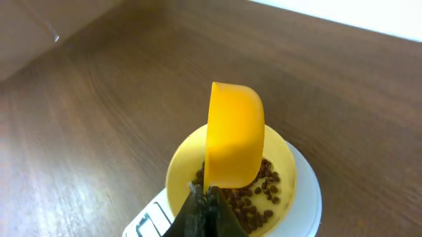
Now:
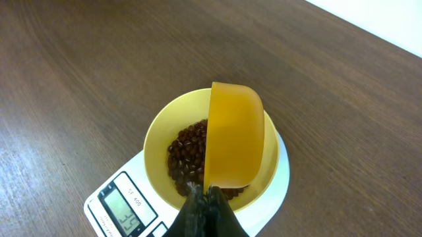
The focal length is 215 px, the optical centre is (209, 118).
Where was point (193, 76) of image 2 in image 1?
hidden
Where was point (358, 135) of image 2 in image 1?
[408, 154]
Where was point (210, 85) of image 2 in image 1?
hidden
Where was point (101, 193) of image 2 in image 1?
[137, 224]
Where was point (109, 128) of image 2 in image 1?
[146, 162]
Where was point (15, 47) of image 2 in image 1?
[79, 100]
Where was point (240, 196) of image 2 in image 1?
[264, 226]
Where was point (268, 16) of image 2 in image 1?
[290, 42]
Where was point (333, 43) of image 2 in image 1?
[364, 57]
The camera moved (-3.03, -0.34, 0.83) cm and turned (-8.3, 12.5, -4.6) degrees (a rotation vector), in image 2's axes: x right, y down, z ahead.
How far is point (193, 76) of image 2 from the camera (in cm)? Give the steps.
Same point in image 1: hidden, so can't triangulate
Depth ≈ 33.4 cm
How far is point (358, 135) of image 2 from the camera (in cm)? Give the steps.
Same point in image 1: (408, 154)
Lens distortion: small
Without the rotation = (408, 154) rotated by (8.3, -12.5, 4.6) degrees = (331, 131)
Shift in x = 331 - 358 = -27 px
Pixels from centre = 331 - 209 = 122 px
Depth = (focal length × move right - pixels from centre × move ahead) / shift = (215 × (-3.03) - 122 × 0.83) / (-27) = (-651.45 - 101.26) / (-27) = -752.71 / (-27) = 27.9 cm
